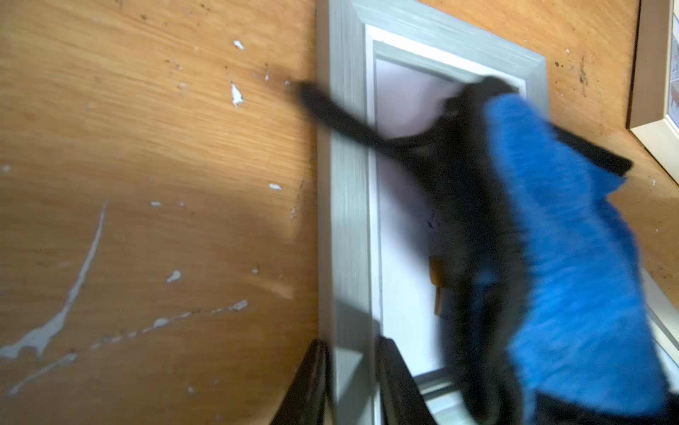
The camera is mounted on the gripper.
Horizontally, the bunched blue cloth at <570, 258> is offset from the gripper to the right.
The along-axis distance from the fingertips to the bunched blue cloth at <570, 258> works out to 12 millimetres.
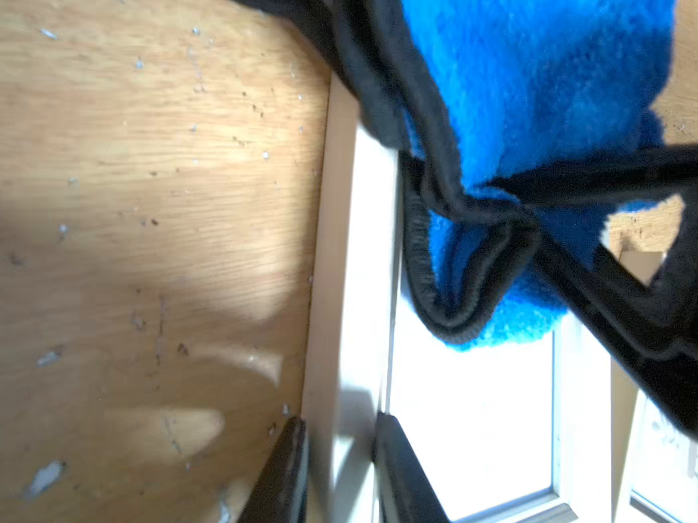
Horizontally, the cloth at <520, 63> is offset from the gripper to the right.
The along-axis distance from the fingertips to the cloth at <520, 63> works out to 35 millimetres.
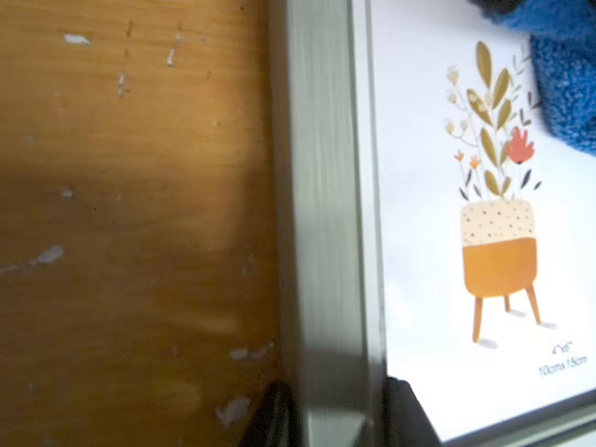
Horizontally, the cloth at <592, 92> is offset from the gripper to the right.
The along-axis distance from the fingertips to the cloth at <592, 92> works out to 49 millimetres.
